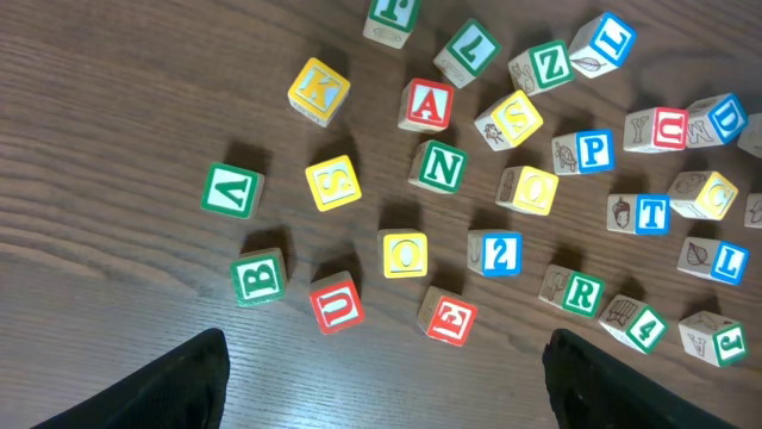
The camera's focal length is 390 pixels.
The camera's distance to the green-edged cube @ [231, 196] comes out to 24.2 centimetres.
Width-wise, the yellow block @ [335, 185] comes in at 3.0 centimetres.
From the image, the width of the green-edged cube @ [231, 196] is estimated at 3.2 centimetres.
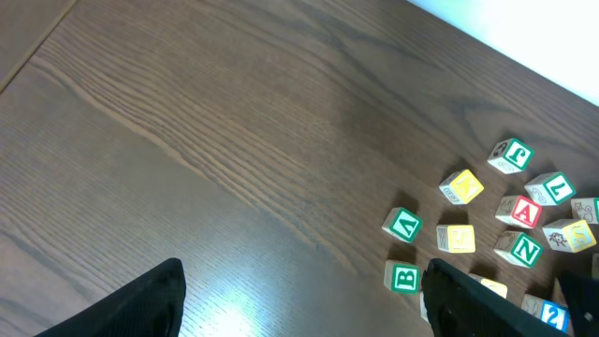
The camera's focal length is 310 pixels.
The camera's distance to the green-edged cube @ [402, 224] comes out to 34.5 centimetres.
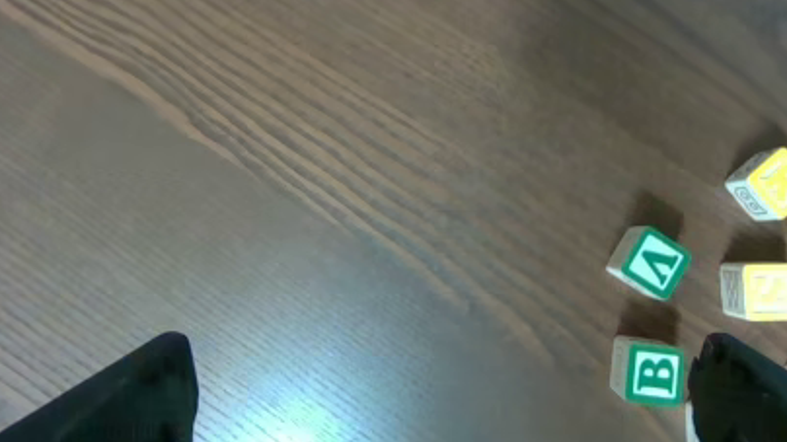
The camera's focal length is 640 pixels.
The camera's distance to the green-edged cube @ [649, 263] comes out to 34.5 centimetres.
